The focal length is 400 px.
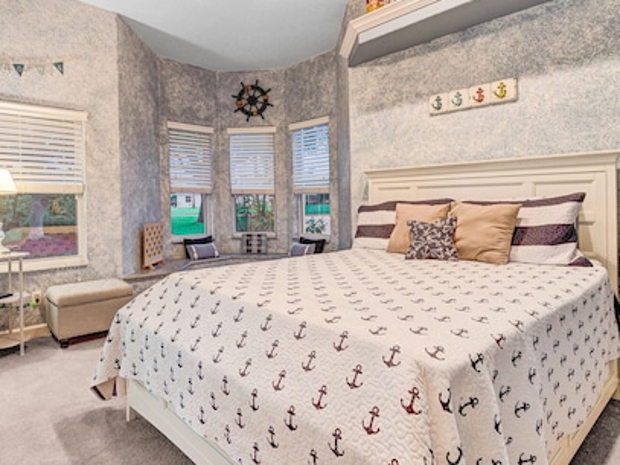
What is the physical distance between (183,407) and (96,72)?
320 cm

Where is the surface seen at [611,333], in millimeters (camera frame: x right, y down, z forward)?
(1529, 502, 2306)

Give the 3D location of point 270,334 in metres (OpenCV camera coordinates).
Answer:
(-0.14, 0.34, 1.38)

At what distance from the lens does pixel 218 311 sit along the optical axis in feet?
5.26

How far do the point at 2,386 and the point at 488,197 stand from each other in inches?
134

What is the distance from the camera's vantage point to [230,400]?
4.62 feet

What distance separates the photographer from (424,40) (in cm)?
319

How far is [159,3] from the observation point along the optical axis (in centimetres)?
333

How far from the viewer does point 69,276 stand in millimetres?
3437

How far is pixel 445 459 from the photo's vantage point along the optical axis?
1019 mm

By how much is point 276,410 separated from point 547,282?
135 cm

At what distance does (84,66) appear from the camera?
336 centimetres

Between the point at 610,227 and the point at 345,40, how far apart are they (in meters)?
2.31

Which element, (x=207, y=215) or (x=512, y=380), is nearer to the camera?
(x=512, y=380)

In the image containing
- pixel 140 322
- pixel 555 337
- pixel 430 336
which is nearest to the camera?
pixel 430 336

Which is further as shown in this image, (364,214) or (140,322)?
(364,214)

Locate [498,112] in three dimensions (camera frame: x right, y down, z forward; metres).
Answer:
(1.30, -0.86, 2.92)

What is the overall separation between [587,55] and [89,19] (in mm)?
3861

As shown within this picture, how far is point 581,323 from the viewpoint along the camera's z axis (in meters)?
1.85

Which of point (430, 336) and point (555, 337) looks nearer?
point (430, 336)

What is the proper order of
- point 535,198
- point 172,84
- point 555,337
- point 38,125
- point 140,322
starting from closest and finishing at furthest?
1. point 555,337
2. point 140,322
3. point 535,198
4. point 38,125
5. point 172,84

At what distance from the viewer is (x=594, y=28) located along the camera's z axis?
8.18 feet

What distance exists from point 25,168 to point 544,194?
3.95 m
